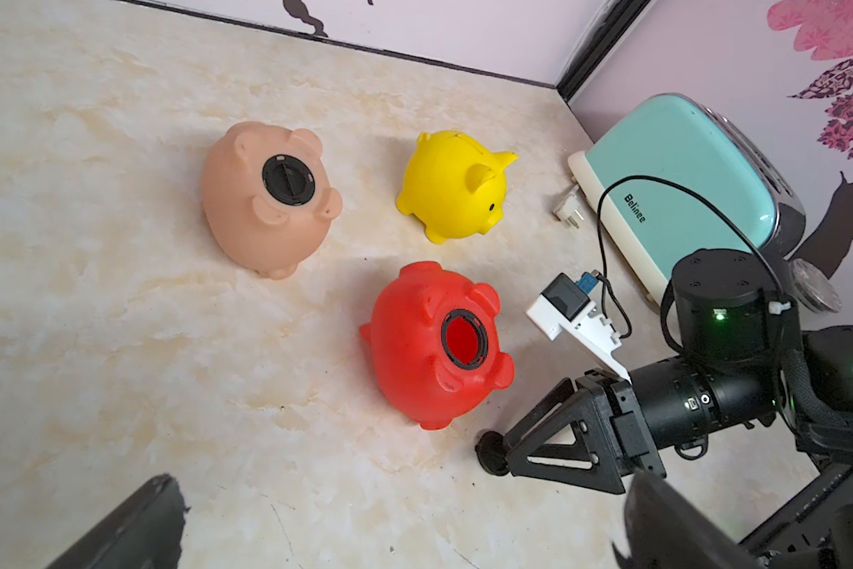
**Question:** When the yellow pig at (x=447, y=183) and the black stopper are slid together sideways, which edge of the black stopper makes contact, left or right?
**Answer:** Right.

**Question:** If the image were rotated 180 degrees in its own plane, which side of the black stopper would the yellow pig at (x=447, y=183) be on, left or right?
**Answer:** Left.

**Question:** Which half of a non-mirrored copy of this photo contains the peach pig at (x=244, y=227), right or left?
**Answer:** Left.

